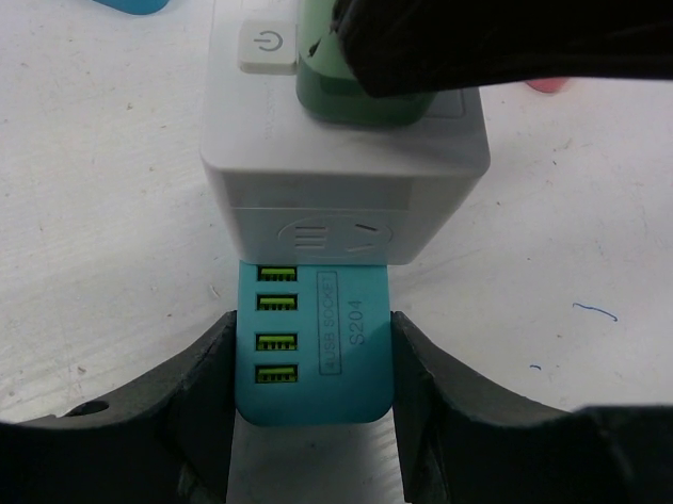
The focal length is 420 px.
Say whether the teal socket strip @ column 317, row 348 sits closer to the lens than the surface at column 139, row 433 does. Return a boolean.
False
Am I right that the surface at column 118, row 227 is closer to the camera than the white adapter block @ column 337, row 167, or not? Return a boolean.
False
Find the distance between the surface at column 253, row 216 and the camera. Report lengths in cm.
9.6 centimeters
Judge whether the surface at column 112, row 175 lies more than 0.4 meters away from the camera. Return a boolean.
False
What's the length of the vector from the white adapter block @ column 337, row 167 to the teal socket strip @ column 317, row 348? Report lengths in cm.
6.6 centimeters
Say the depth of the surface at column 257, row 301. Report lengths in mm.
128 millimeters
